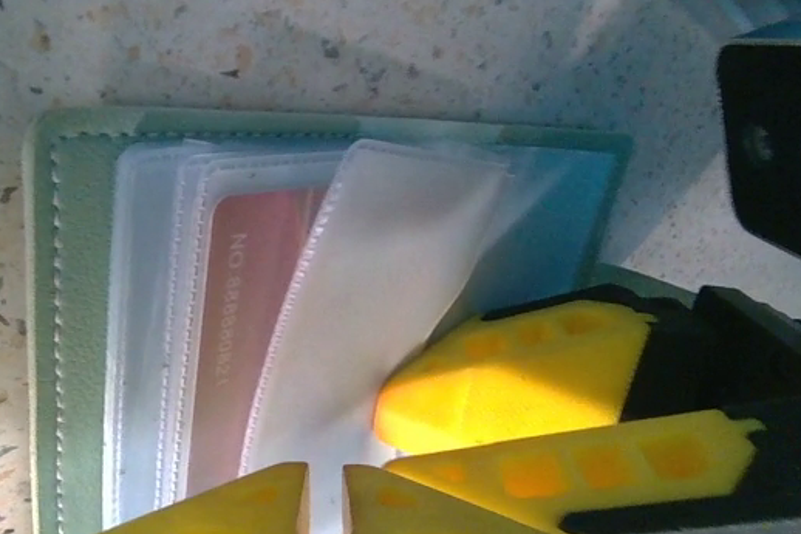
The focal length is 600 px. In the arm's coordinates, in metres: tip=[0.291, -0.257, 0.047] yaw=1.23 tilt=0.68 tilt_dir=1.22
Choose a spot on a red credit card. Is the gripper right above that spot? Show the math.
Red credit card: pixel (257, 310)
Spot straight below the gripper: (215, 388)
Offset right in the picture ≈ 0.010 m
Offset up in the picture ≈ 0.015 m
Picture right, in the arm's axes = (cos(yaw), sin(yaw)) = (cos(1.23), sin(1.23)) = (0.334, 0.942)
Picture up, in the arm's axes = (-sin(yaw), cos(yaw)) = (-0.942, 0.334)
Move = offset right · picture right + offset up · picture up = 0.010 · (0.334, 0.942) + 0.015 · (-0.942, 0.334) = (-0.011, 0.014) m
New position = tip + move = (0.291, -0.257) + (-0.011, 0.014) = (0.280, -0.243) m
Distance to move = √((-0.011)² + 0.014²) = 0.018 m
Lined up (within 0.02 m)? 0.018 < 0.02, so yes
